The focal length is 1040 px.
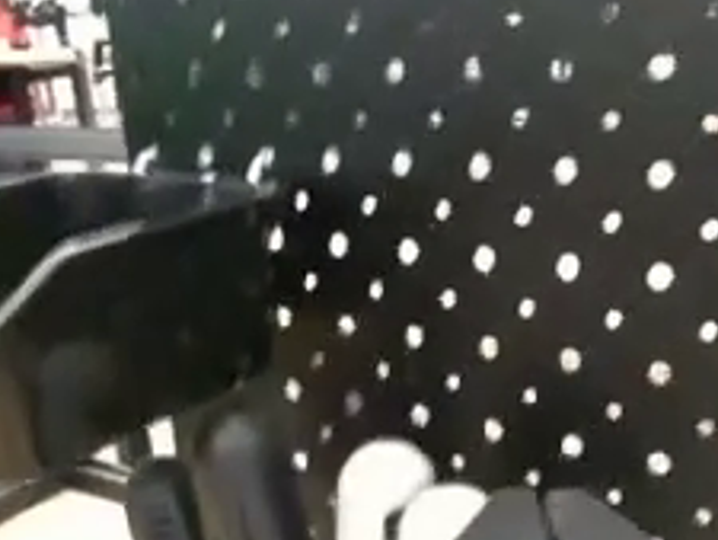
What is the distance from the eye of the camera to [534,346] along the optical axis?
0.914 ft

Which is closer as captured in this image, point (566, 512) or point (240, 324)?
point (566, 512)

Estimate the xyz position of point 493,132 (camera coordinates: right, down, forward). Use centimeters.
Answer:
(3.6, -3.6, 27.0)

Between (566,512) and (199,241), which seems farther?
(199,241)

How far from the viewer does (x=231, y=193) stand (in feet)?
1.00

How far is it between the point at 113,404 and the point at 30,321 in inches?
1.37

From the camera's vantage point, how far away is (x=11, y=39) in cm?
410.8

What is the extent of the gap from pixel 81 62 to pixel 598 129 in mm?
3663

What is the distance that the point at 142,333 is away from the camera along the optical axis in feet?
0.86

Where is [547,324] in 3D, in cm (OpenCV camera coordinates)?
(5.1, 1.5, 27.5)

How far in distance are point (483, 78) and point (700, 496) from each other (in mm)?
122

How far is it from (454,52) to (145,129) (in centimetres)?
12.4

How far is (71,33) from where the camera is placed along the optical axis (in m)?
3.70

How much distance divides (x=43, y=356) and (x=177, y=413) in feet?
0.17

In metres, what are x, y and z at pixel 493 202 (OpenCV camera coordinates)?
(0.036, -0.018, 0.275)

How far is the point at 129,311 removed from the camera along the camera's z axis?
10.13 inches

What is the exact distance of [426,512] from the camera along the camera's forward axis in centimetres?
24.2

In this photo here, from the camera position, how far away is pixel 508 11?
25.9cm

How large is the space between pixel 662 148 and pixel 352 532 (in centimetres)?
12.2

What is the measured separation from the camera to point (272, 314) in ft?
1.00
